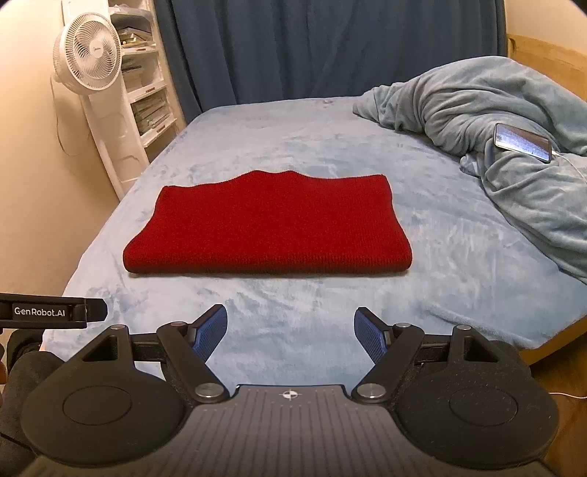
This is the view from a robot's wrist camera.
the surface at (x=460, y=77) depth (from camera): 59.5 centimetres.
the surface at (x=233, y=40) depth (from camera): 116.2 centimetres.
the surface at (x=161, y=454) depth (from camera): 3.5 centimetres.
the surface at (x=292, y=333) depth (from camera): 36.3 centimetres.
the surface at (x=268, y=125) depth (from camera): 109.2 centimetres.
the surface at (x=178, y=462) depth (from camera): 3.4 centimetres.
